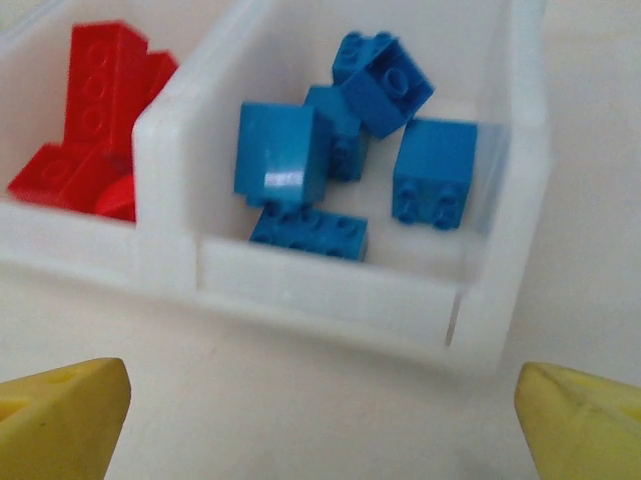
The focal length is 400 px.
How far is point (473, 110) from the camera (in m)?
0.226
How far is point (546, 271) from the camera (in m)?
0.167
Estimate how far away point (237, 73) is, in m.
0.155
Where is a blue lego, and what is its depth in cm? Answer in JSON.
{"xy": [435, 162], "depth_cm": 16.5}
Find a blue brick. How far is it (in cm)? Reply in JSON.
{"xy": [283, 139], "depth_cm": 15.5}
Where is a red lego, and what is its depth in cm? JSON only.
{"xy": [105, 89], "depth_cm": 19.0}
